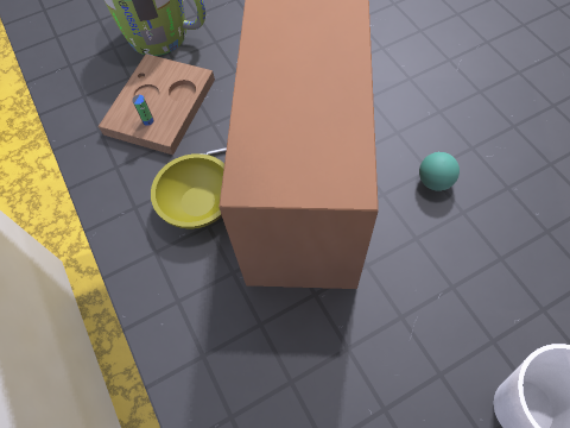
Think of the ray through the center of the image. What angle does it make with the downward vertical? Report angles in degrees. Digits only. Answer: 28
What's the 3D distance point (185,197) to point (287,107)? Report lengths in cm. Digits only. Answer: 19.5
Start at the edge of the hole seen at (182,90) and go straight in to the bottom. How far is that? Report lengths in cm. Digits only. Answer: 0.8
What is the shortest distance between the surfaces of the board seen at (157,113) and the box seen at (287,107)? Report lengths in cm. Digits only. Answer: 6.3
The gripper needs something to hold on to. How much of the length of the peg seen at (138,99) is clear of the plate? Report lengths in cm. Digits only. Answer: 3.6
